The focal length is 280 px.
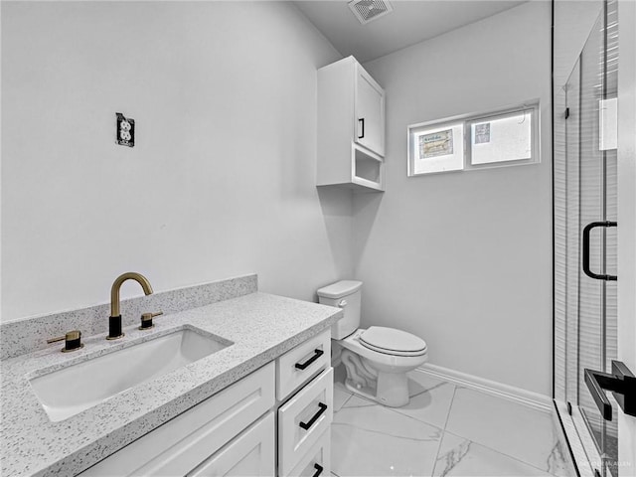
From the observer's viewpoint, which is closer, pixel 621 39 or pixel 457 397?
pixel 621 39

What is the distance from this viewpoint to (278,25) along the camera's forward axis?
5.68 ft

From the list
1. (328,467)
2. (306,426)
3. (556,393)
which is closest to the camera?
(306,426)

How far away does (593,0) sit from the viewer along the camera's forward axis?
1.17 metres

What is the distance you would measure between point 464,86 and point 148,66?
2064 millimetres

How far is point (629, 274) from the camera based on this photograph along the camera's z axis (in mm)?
455

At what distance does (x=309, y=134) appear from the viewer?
6.49 ft

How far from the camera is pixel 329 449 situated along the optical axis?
1182mm

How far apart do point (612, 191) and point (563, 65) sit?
41.4 inches

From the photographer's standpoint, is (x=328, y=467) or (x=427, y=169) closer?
(x=328, y=467)

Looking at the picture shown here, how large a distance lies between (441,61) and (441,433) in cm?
257

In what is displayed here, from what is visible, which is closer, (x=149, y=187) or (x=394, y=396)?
(x=149, y=187)

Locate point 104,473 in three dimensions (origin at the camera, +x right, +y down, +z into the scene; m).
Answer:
(-0.38, 0.42, 0.50)

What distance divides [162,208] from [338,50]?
203cm

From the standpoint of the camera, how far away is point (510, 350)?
1.91 m

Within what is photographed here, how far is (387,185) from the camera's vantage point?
2.39 m

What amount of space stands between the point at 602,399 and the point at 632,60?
0.55 metres

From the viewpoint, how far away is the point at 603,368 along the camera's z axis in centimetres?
108

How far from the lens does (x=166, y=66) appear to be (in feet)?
3.85

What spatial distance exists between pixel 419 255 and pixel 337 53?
1825 mm

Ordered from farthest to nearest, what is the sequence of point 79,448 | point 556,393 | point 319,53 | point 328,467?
point 319,53
point 556,393
point 328,467
point 79,448

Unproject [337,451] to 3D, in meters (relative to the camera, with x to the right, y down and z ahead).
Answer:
(0.10, 1.13, 1.46)

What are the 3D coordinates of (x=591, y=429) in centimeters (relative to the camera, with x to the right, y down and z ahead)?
(120, 84, 121)
